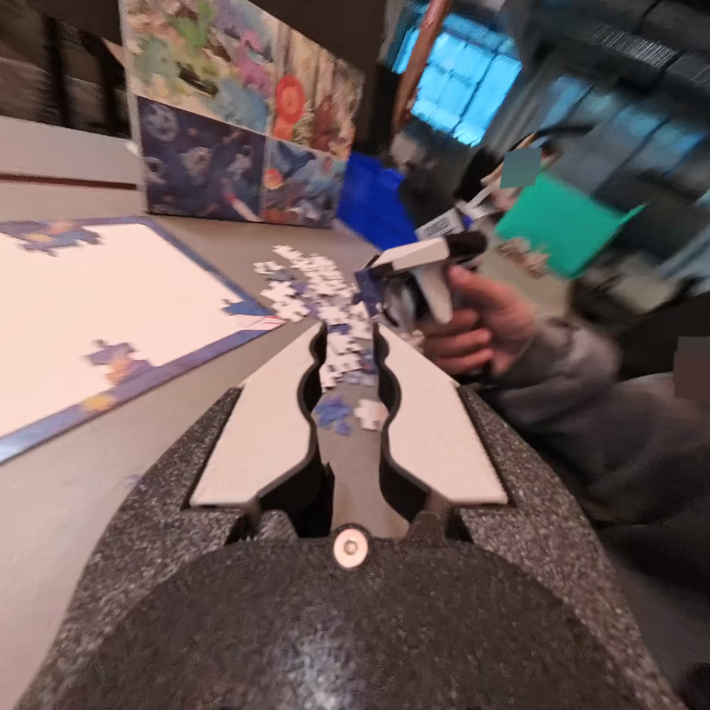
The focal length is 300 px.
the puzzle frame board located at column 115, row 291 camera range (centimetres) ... 24.7
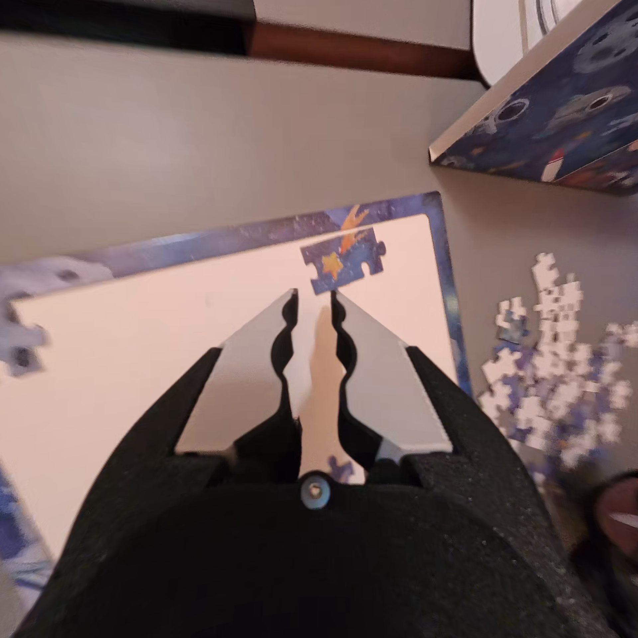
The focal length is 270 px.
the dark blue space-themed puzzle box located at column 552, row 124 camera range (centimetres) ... 17.2
